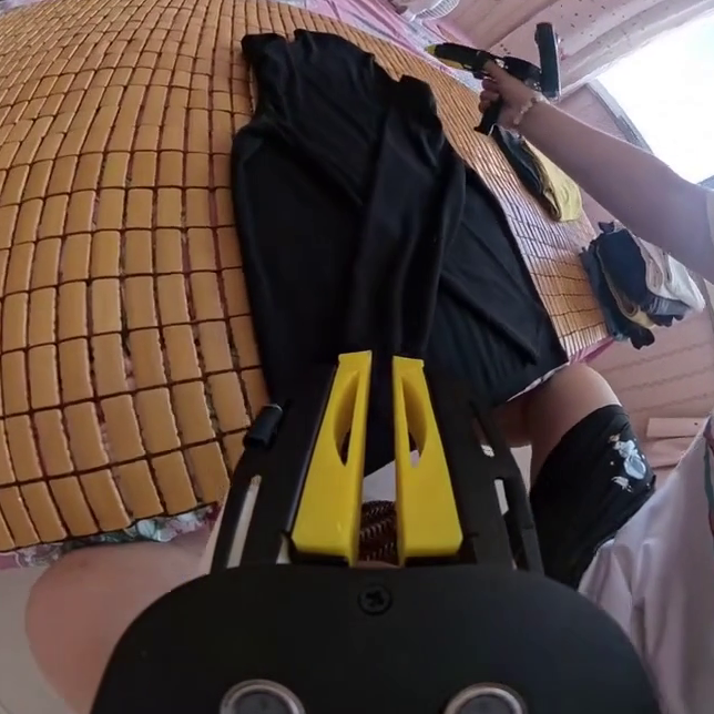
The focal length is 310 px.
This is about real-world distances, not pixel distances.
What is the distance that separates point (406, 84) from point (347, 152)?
14.05 inches

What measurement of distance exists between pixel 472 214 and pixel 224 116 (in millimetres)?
416

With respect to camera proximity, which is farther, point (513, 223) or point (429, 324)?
point (513, 223)

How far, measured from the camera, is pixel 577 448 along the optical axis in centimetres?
44.4

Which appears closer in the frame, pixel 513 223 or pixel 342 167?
pixel 342 167

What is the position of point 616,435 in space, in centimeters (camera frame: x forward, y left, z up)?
(40.7, -44.2, -13.7)

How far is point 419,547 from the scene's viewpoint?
5.9cm

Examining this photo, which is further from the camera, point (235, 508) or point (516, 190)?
point (516, 190)

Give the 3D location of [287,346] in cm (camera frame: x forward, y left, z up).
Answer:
(26.2, 5.9, 0.9)

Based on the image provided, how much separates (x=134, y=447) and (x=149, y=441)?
1.2 cm

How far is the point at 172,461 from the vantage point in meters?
0.197

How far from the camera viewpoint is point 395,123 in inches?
17.93

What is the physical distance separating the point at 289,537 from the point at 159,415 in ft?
0.620

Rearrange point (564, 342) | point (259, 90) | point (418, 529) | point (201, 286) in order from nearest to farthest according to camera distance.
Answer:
1. point (418, 529)
2. point (201, 286)
3. point (259, 90)
4. point (564, 342)

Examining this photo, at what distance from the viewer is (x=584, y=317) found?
672 millimetres

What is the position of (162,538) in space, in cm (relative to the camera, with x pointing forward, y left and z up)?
(18.7, 14.9, -13.5)

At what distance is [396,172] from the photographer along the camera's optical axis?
1.340 feet

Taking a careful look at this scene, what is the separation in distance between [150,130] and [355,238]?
264 mm

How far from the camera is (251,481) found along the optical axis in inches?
2.93

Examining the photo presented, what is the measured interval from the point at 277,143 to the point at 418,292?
0.241 m

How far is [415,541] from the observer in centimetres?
6.0

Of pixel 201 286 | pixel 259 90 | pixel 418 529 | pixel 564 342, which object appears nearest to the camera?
pixel 418 529

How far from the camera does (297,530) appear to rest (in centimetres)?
6.4
